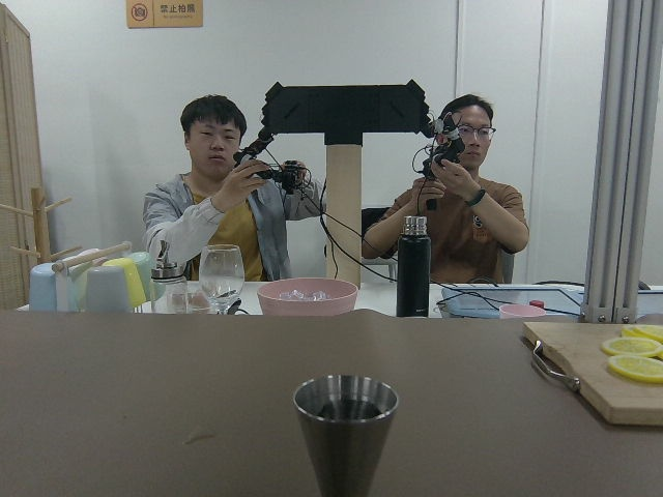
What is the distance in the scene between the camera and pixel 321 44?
2474 mm

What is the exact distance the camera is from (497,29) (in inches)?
95.52

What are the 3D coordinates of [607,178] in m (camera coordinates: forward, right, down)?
(0.644, 0.369, -0.098)

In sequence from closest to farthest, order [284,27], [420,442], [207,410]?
[420,442]
[207,410]
[284,27]

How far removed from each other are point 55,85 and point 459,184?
225.1 cm

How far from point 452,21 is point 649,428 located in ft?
8.00

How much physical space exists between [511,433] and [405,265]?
635 millimetres

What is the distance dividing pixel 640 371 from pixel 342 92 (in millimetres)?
986

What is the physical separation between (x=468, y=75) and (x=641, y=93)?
78.47 inches

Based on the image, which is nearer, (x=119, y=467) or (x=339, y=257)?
(x=119, y=467)

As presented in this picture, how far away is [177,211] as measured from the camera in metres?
1.50

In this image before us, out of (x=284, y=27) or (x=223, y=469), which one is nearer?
(x=223, y=469)

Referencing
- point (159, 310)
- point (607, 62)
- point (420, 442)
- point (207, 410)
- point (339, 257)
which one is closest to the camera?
point (420, 442)

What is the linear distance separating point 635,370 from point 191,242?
1.04m

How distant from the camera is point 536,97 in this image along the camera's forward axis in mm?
2474

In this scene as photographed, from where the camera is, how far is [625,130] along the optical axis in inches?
24.76

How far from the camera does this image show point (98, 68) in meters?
2.51

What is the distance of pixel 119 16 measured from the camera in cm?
247.0

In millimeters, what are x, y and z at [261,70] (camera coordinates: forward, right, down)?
(2501, -366, -938)

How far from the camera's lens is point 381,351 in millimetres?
585

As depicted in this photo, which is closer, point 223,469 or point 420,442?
point 223,469

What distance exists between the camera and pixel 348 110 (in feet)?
4.12

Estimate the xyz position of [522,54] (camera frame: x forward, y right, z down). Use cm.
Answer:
(244.2, 96.7, -100.1)
